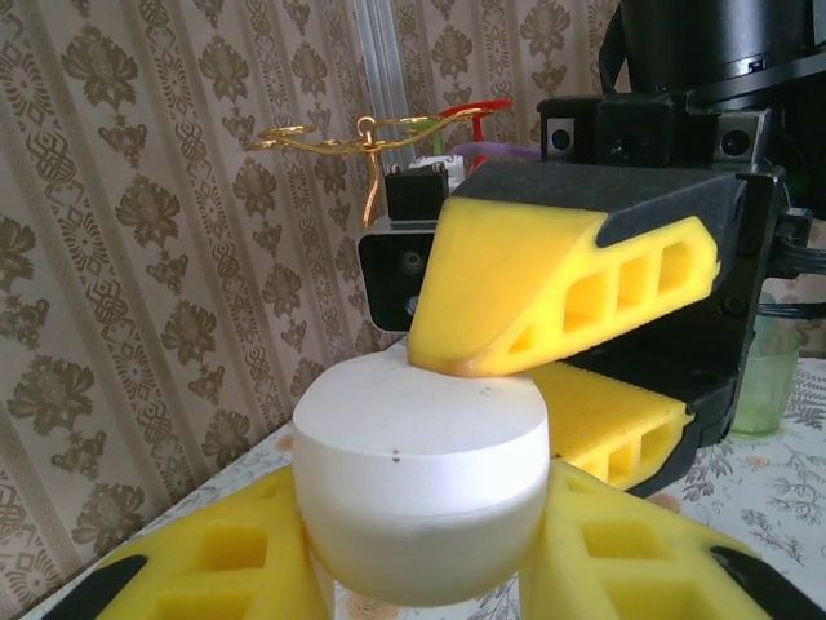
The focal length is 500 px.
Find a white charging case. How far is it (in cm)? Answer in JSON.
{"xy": [420, 452], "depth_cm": 6.4}
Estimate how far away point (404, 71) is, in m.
0.791
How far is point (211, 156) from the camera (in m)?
0.573
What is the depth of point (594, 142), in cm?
14.2
